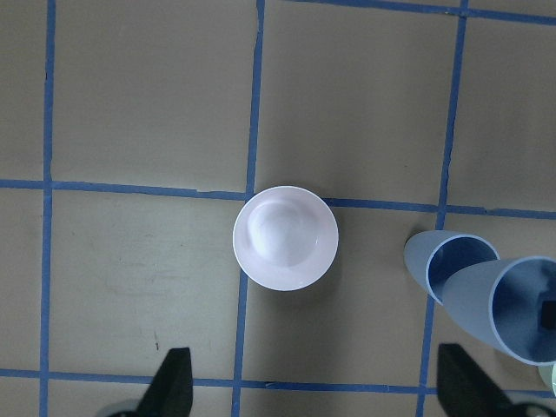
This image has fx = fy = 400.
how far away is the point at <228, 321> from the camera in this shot Roughly 50.7 centimeters from the viewpoint.
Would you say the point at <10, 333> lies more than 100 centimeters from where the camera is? No
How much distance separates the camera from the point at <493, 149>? It's 50.0 centimeters away.
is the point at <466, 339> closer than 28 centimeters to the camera No
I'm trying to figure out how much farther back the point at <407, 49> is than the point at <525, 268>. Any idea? The point at <407, 49> sits 13.6 centimeters further back.
